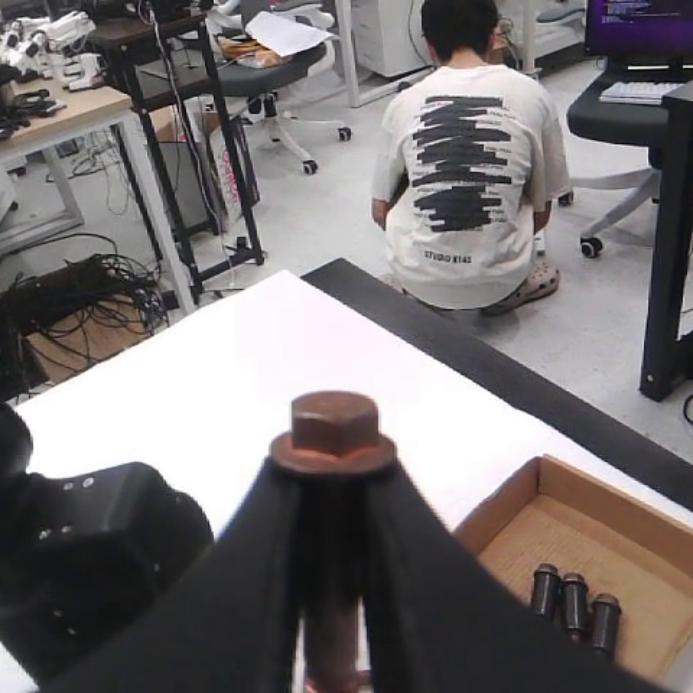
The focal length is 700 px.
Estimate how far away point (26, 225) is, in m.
3.03
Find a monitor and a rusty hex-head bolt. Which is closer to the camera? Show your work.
Monitor: pixel (676, 29), depth ≈ 207.2 cm
Rusty hex-head bolt: pixel (335, 439), depth ≈ 10.2 cm
Comparison: 10.2 < 207.2
Closer: rusty hex-head bolt
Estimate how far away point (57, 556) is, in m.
0.28
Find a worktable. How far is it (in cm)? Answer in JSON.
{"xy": [467, 415], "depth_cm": 70.8}
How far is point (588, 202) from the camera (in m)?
2.50
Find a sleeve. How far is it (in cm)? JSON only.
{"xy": [390, 162], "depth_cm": 189.6}
